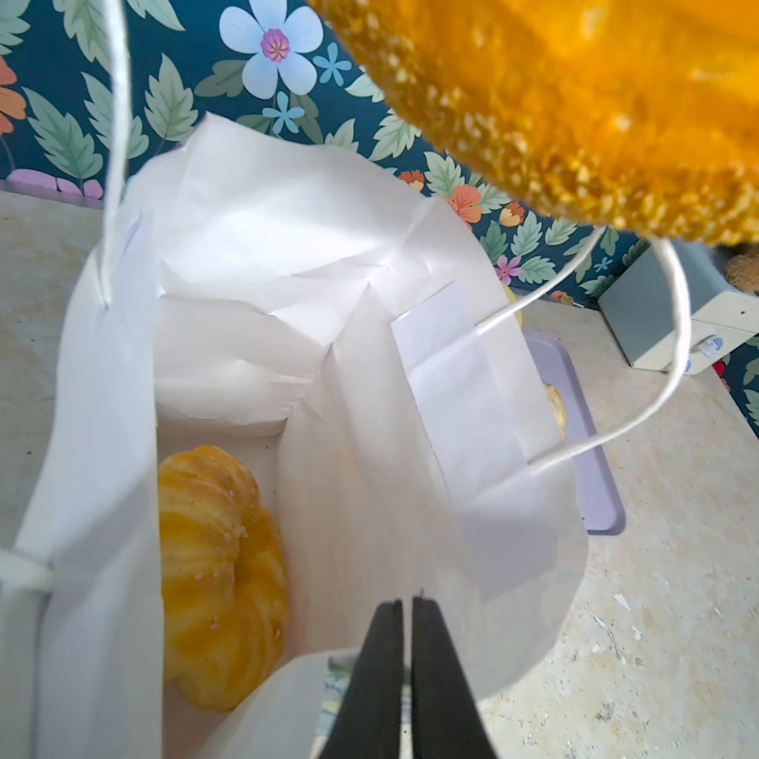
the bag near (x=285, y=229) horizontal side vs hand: Left.
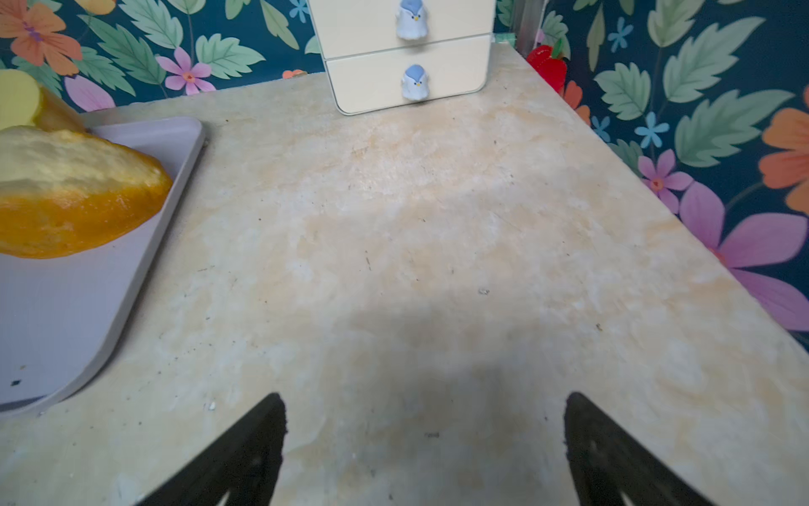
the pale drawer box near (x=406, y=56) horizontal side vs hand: Left.
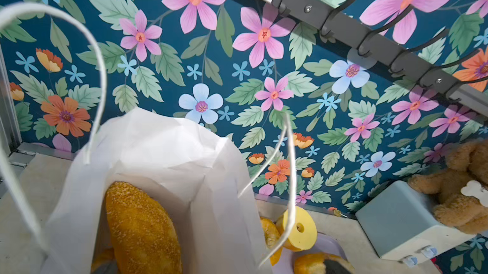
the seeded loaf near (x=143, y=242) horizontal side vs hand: Left.
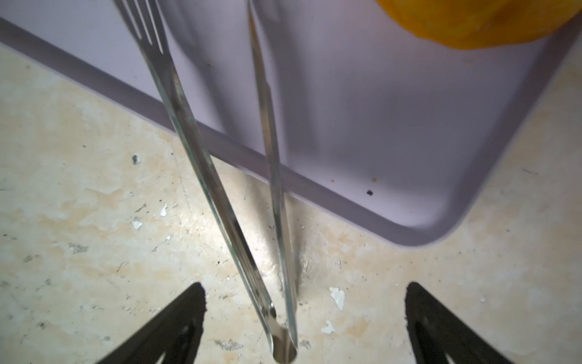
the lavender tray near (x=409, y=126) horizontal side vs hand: Right.
